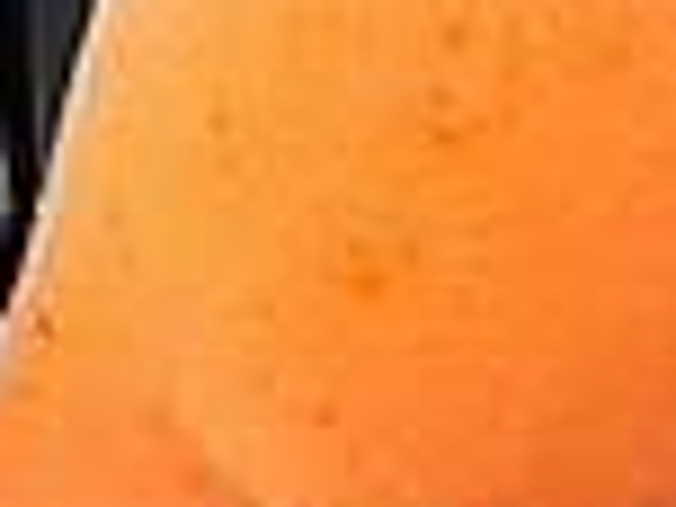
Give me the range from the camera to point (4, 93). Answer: Approx. 54.3 cm.
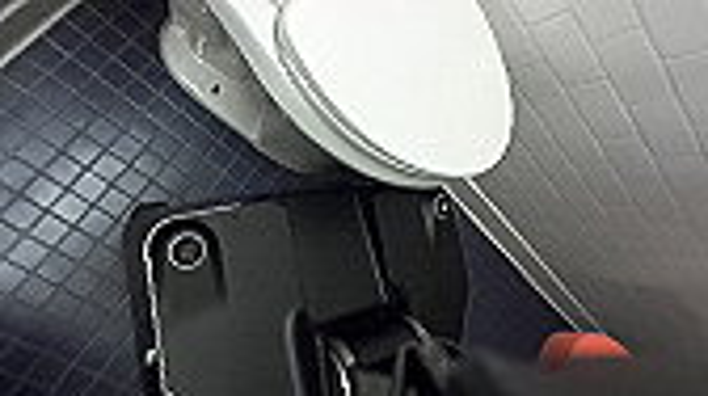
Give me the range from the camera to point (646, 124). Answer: Approx. 71.4 cm.
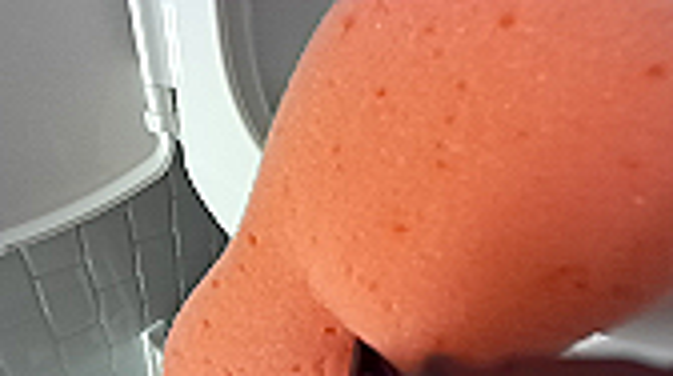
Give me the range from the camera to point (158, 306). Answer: Approx. 79.7 cm.
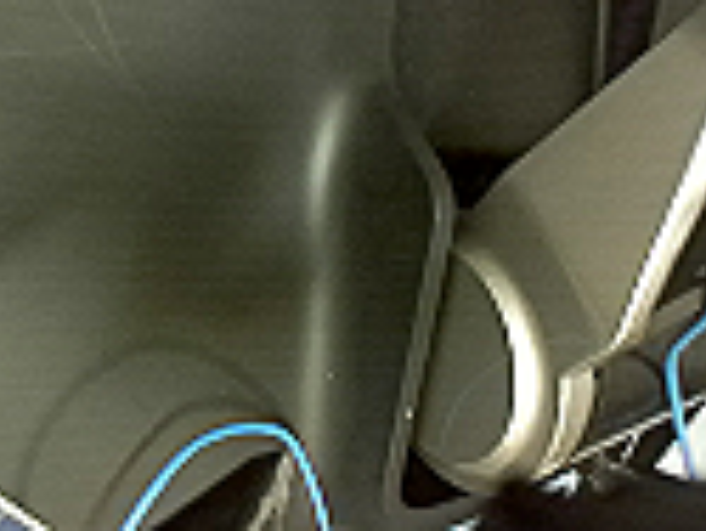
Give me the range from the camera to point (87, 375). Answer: Approx. 18.1 cm.
